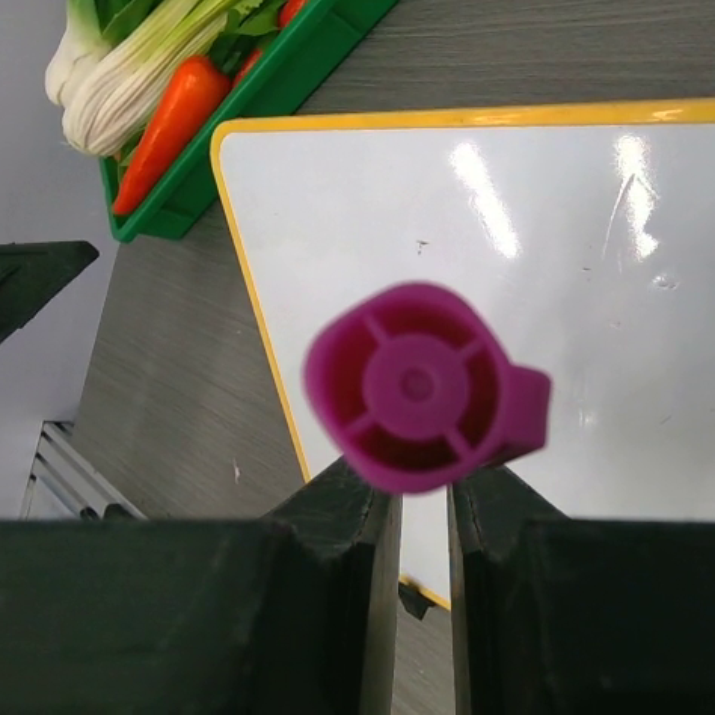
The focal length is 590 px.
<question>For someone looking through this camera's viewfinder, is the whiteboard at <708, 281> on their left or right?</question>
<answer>Right</answer>
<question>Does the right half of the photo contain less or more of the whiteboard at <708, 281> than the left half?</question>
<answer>More</answer>
